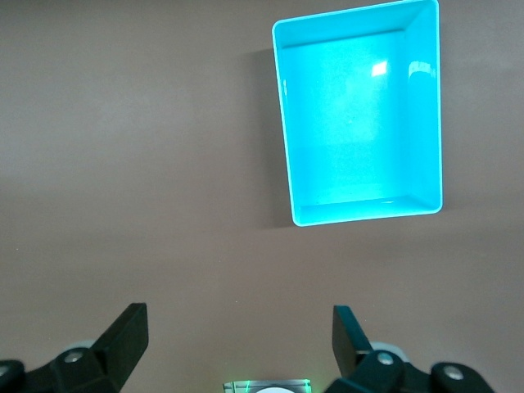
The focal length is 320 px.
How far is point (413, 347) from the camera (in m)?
0.665
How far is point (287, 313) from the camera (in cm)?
67.0
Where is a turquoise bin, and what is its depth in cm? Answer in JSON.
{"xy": [359, 69], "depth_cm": 56.7}
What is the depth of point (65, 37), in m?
0.593
